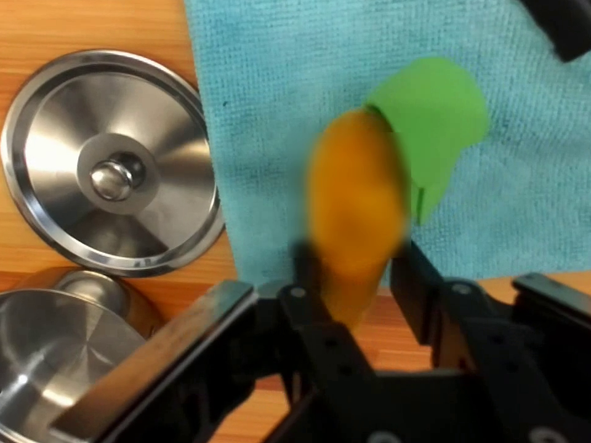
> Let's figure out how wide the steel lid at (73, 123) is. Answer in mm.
90mm
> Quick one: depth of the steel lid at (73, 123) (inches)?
7.3in
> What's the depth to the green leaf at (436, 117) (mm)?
153mm
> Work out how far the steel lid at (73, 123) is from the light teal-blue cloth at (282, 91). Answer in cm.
8.8cm
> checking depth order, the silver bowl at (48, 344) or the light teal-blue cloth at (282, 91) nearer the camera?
The light teal-blue cloth
